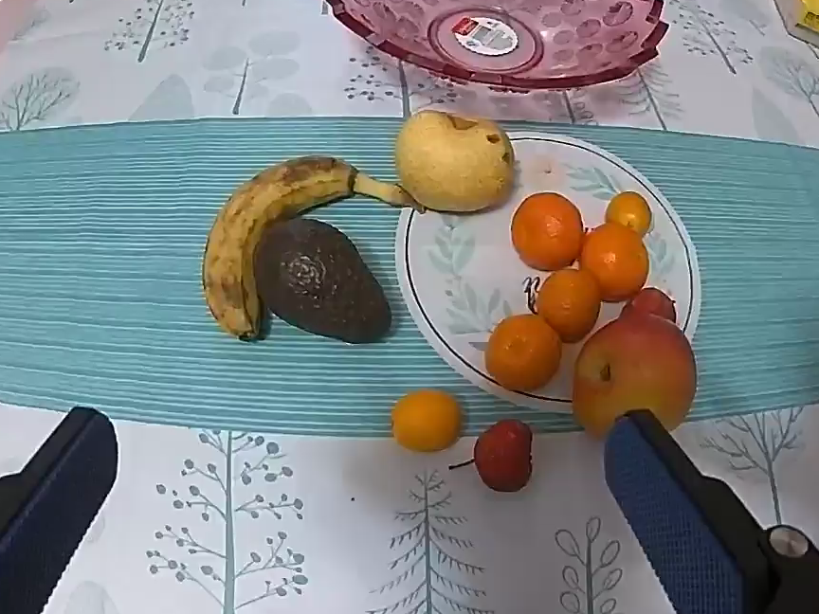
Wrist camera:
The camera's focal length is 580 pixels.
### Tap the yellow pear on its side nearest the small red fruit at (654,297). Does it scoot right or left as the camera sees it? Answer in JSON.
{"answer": "left"}

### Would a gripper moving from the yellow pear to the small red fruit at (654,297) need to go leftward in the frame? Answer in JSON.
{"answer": "no"}

